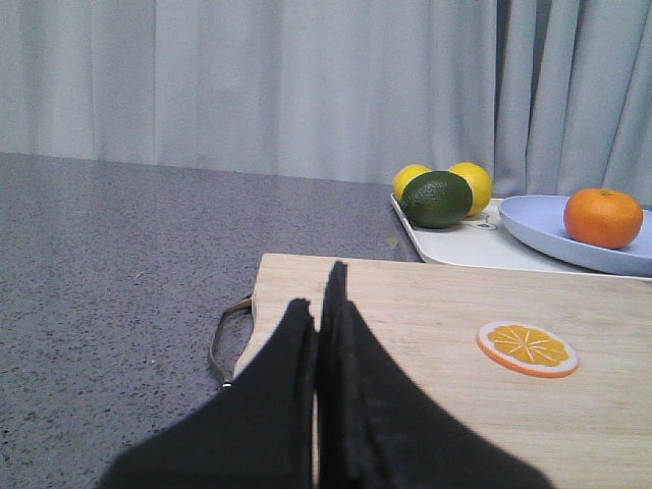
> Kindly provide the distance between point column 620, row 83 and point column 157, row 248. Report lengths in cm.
70.4 centimetres
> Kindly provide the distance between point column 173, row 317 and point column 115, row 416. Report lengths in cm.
9.8 centimetres
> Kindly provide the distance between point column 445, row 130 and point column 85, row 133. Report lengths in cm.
53.7 centimetres
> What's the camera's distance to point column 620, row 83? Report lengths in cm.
75.3 centimetres
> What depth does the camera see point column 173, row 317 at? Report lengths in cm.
33.5 centimetres
